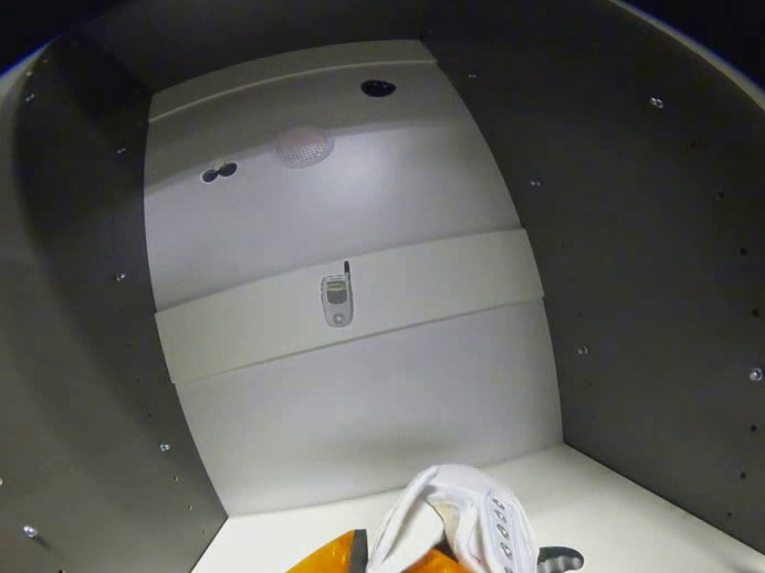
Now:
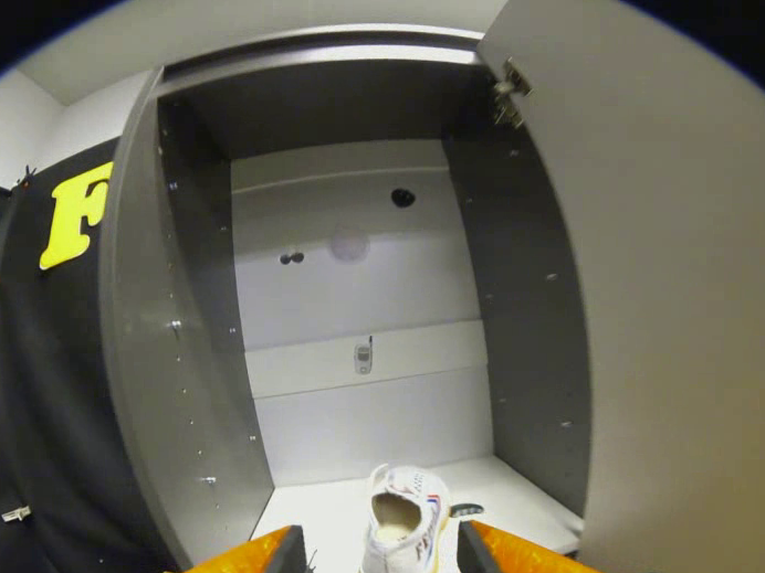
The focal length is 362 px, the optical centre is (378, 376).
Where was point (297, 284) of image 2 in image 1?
[229, 204]
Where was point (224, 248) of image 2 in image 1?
[130, 182]
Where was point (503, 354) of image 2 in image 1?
[572, 270]
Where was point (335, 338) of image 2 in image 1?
[289, 272]
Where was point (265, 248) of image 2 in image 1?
[184, 169]
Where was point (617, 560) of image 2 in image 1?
out of view
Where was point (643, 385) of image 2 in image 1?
out of view
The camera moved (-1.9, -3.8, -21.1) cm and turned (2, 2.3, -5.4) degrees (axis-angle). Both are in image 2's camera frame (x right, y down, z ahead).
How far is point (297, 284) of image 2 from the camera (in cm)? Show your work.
In image 1: (229, 204)
Lens distortion: too large to triangulate
Depth by eye ≈ 49.8 cm
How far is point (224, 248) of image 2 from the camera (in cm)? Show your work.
In image 1: (130, 182)
Lens distortion: too large to triangulate
Depth by eye ≈ 44.7 cm
